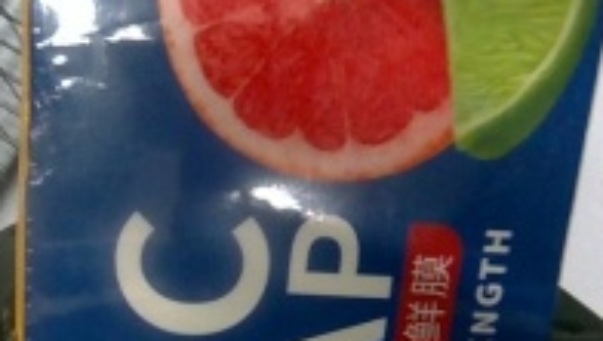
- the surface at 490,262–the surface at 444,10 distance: 0.02 metres
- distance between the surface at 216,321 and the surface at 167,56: 0.02 metres
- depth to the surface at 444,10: 0.06 metres
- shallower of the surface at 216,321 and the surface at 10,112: the surface at 216,321
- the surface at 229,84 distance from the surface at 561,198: 0.03 metres
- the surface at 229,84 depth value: 0.05 metres
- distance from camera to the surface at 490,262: 0.06 metres
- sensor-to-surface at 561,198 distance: 0.06 metres
